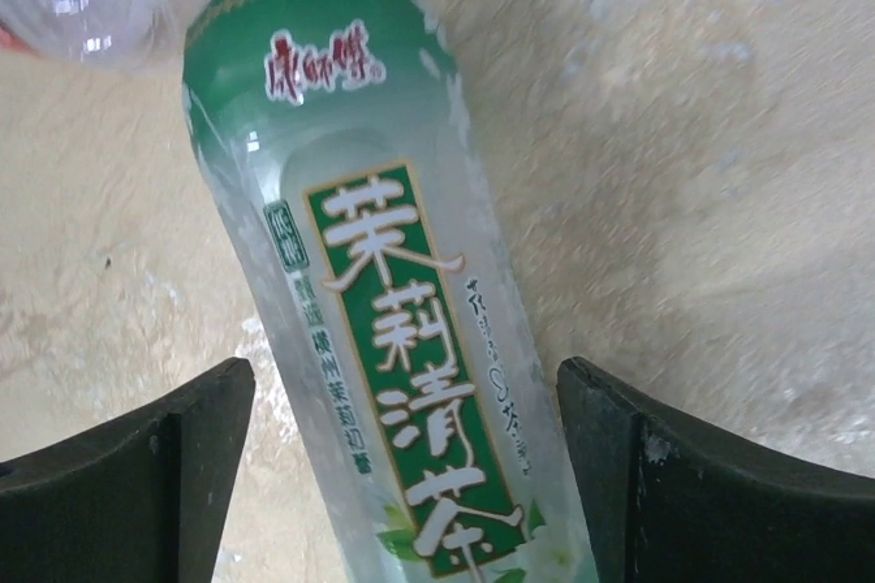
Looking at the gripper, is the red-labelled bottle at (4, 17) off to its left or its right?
left
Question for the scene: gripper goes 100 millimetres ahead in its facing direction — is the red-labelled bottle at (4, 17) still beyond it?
no
